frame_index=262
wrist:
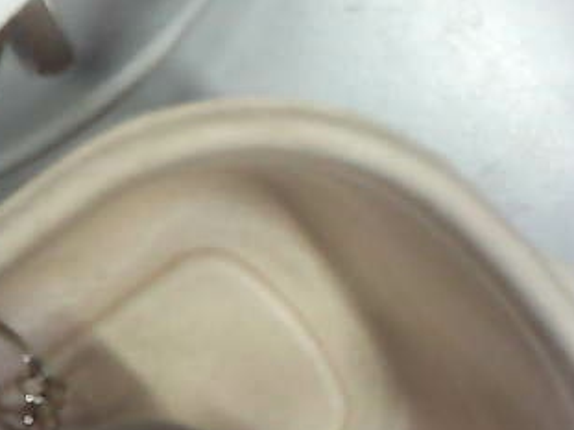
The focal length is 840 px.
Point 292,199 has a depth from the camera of 14.3 cm.
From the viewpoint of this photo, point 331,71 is 14.4 cm away.
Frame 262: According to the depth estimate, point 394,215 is 11.2 cm from the camera.
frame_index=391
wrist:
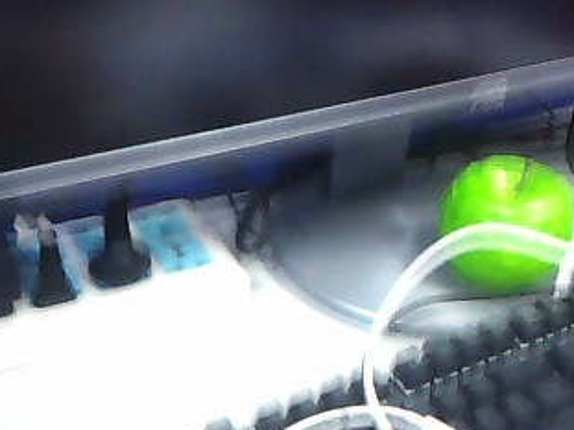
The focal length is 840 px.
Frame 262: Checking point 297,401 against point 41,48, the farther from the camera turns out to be point 297,401.
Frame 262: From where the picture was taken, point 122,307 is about 14.6 cm away.
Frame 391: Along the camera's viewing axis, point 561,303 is 49.5 cm out.
